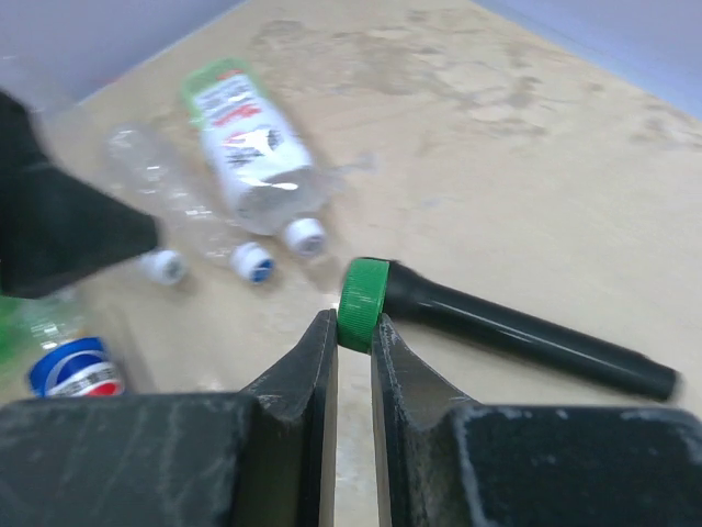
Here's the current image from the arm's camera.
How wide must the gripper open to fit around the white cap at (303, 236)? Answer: 0.033 meters
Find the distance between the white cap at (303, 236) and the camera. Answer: 0.338 meters
